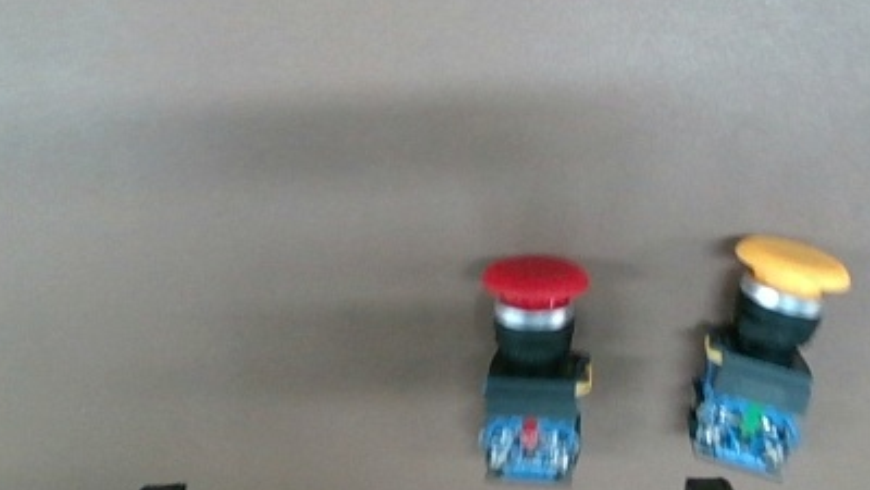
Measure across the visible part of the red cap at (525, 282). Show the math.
Actual size ≈ 3.7 cm
Edges: (483, 282), (588, 282)
Size in pixels = 588 − 483 = 105 px
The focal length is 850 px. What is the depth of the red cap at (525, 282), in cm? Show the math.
Depth = focal length × actual size ÷ size in pixels = 850 × 3.7 ÷ 105 = 30.0 cm
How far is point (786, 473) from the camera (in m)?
0.32
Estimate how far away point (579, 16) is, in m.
0.30
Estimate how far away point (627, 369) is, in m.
0.32
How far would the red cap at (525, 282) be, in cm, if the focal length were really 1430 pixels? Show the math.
Depth = focal length × actual size ÷ size in pixels = 1430 × 3.7 ÷ 105 = 50.4 cm
